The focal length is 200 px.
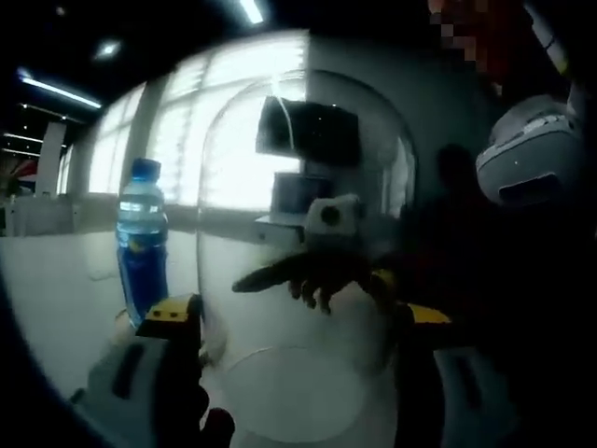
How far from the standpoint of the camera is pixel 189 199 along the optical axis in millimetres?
1527

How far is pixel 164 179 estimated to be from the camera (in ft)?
5.225

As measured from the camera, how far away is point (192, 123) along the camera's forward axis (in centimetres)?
156.0

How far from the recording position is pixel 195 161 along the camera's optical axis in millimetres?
1533

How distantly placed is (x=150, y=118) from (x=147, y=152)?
526mm

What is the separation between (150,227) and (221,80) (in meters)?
2.065

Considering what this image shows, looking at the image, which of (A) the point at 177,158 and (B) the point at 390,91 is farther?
(A) the point at 177,158

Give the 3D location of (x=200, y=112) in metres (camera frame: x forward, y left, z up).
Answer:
(1.550, 1.022, 1.024)

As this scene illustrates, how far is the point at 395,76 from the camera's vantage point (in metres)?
1.154

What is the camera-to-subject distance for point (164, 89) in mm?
1687

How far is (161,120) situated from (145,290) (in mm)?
2427

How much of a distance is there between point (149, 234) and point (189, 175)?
5.491 ft

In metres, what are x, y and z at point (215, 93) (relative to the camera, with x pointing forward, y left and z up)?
(1.531, 0.880, 1.213)

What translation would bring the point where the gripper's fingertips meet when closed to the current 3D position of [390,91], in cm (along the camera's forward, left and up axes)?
(104.1, -65.1, 98.8)

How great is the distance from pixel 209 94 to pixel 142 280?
2.056m

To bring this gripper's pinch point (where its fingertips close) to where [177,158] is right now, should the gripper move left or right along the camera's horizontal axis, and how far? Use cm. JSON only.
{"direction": "left", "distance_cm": 122.5}

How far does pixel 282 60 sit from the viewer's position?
1.411 meters

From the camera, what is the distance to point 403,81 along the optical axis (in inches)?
44.74

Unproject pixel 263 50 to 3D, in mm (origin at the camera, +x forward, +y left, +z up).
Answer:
(1459, 415, 1697)

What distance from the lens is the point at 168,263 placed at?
483 millimetres

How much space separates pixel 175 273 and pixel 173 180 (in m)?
1.537
